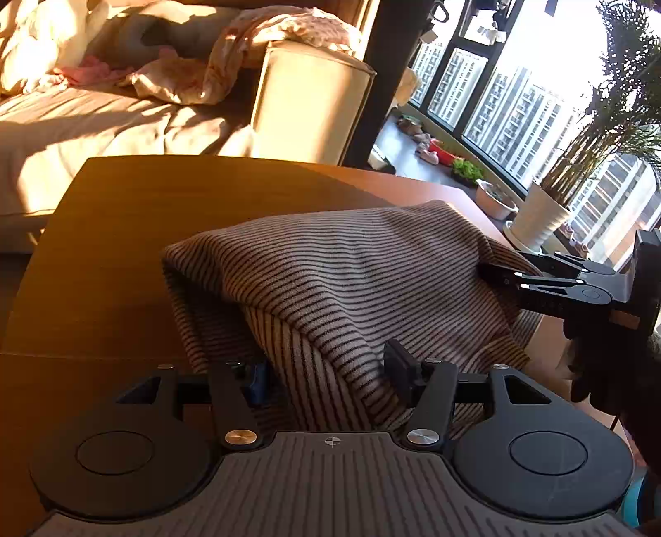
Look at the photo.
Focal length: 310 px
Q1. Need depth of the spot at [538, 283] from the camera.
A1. About 22.3cm.

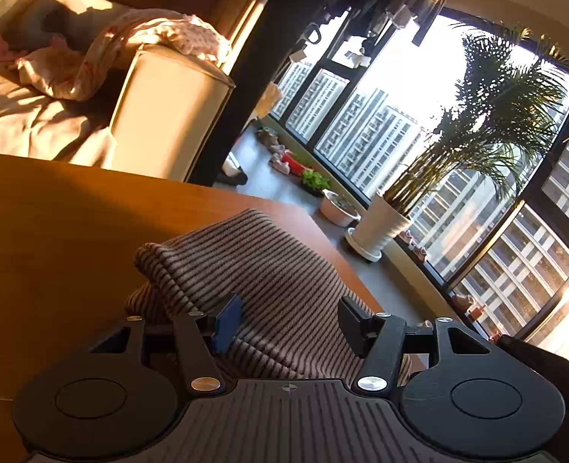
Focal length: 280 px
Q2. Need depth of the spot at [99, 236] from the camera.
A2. About 21.9cm.

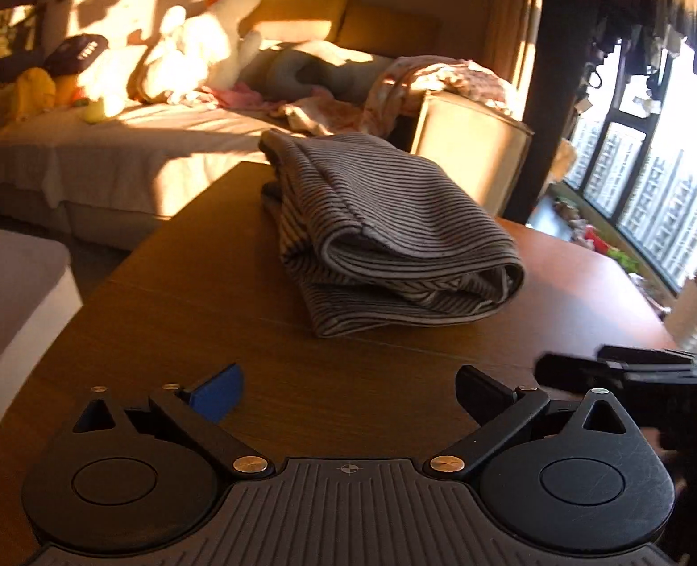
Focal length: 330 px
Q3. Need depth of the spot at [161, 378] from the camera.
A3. About 14.5cm.

